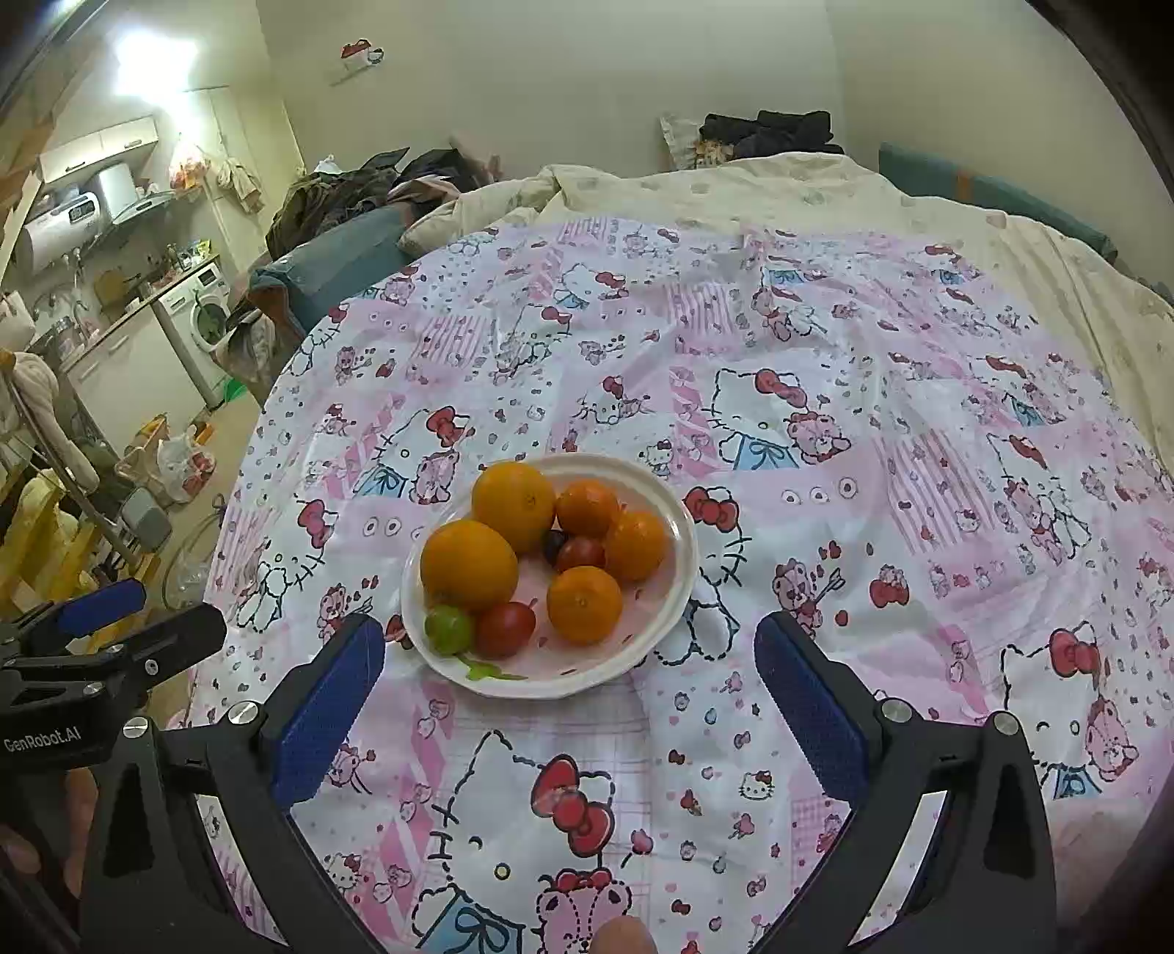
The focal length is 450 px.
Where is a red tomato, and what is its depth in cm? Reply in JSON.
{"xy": [503, 627], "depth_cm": 25.8}
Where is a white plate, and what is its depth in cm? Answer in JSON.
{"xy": [552, 667], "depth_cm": 25.0}
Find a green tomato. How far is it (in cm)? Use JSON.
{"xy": [446, 627], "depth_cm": 24.8}
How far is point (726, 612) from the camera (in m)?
0.247
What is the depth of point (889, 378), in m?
0.320
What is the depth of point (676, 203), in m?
0.863
